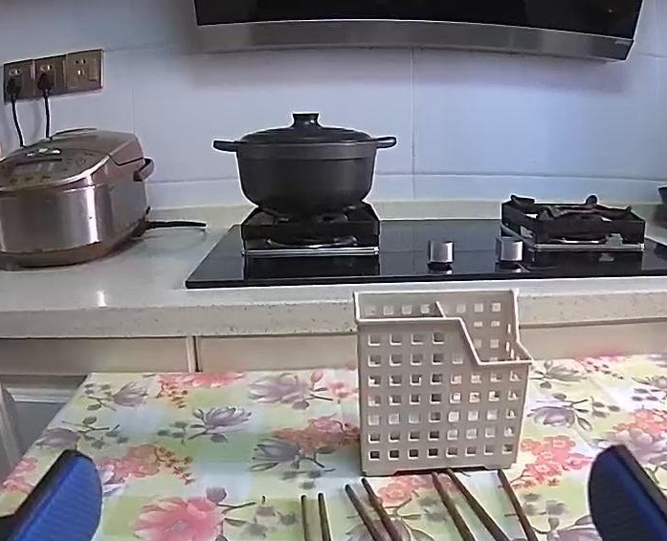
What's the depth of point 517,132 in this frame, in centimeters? Its depth is about 122.9cm.
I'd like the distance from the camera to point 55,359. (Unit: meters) That's 0.718m.
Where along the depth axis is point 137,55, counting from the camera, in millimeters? It's roughly 1171mm from the lens.
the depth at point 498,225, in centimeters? 113.7cm from the camera.
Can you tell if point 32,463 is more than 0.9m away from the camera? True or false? false
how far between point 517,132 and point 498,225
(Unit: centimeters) It comes to 24.5cm.
